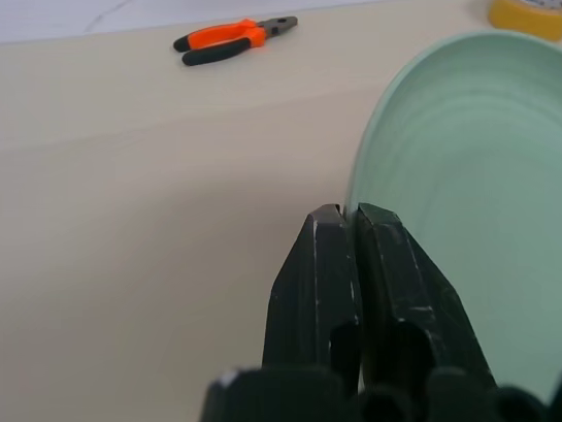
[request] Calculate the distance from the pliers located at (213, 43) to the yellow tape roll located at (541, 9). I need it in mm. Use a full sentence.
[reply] The distance of the pliers located at (213, 43) from the yellow tape roll located at (541, 9) is about 377 mm.
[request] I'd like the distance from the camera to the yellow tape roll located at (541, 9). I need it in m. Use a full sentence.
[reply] The estimated depth of the yellow tape roll located at (541, 9) from the camera is 0.470 m.
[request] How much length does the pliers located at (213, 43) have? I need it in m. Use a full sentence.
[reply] Taking its longest dimension, the pliers located at (213, 43) measures about 0.130 m.
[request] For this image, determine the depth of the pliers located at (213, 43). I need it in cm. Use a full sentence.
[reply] The camera is separated from the pliers located at (213, 43) by 43.4 cm.
